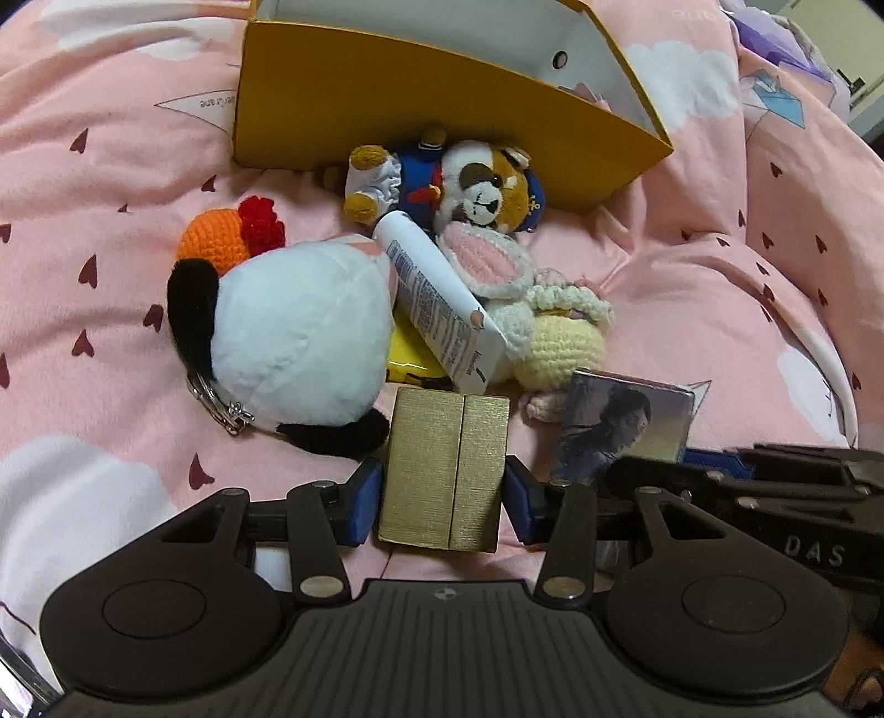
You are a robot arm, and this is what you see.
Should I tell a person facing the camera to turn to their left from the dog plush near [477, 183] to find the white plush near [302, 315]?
no
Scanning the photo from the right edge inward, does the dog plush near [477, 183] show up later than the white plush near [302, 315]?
no
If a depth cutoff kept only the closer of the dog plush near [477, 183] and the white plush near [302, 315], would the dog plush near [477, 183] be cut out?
yes
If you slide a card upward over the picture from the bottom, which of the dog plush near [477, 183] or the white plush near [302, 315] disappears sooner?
the white plush
